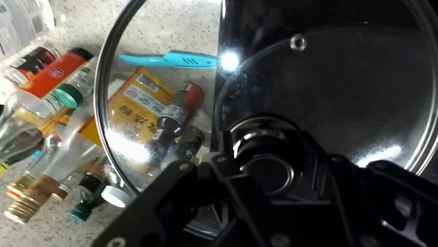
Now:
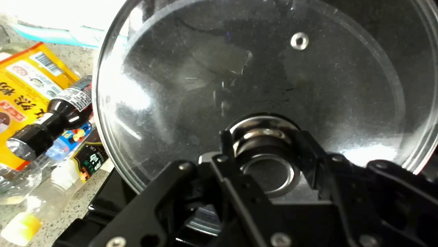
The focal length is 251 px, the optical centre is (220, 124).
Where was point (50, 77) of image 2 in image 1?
[152, 94]
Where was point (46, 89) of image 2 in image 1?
[151, 106]
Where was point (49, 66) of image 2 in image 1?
[149, 84]
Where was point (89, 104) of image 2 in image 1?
[186, 117]
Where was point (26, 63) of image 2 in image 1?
[134, 86]
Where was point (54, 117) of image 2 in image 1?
[164, 132]
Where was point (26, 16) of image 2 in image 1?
[129, 47]
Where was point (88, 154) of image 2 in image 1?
[184, 150]
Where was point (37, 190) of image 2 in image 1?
hidden
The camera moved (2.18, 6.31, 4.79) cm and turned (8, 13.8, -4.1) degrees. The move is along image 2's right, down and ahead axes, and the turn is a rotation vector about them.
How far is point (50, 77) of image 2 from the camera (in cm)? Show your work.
Same point in image 1: (152, 94)
Lens distortion: small
Corrected for the turn = (152, 94) rotated by (-8, -13.8, 4.1) degrees = (83, 121)
Disparity in y = 121 - 77 = 44 px
Pixels from centre = 121 - 124 = -3 px
Depth = (focal length * move down - pixels from centre * move ahead) / disparity = (251 * 6.31 - (-3) * 4.79) / 44 = (1583.81 - (-14.37)) / 44 = 1598.18 / 44 = 36.3 cm
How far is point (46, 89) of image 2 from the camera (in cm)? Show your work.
Same point in image 1: (151, 106)
Lens distortion: small
Corrected for the turn = (151, 106) rotated by (-8, -13.8, 4.1) degrees = (80, 133)
Disparity in y = 133 - 89 = 44 px
Pixels from centre = 133 - 124 = 9 px
Depth = (focal length * move down - pixels from centre * move ahead) / disparity = (251 * 6.31 - 9 * 4.79) / 44 = (1583.81 - 43.11) / 44 = 1540.7 / 44 = 35.0 cm
